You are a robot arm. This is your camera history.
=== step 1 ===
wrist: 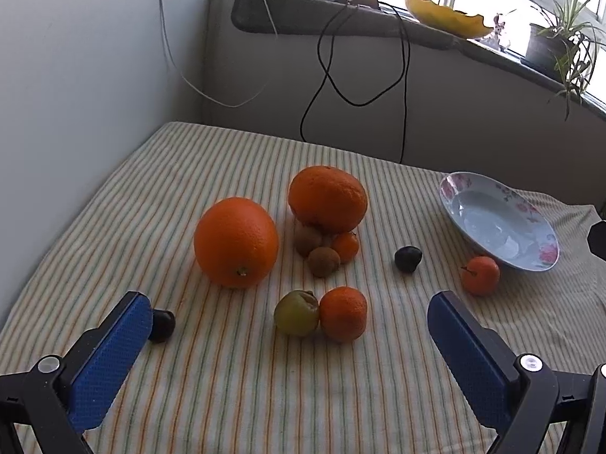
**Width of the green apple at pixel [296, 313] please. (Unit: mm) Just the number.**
31

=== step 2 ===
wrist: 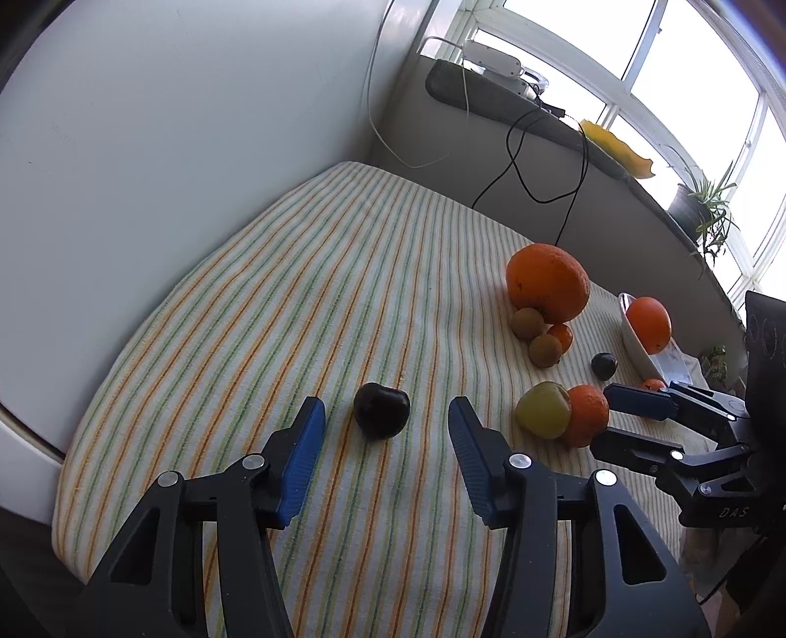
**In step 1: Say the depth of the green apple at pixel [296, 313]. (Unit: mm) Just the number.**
209

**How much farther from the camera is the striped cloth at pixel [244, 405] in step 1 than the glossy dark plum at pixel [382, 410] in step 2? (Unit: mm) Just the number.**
53

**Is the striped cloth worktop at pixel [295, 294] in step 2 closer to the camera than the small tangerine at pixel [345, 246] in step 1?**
Yep.

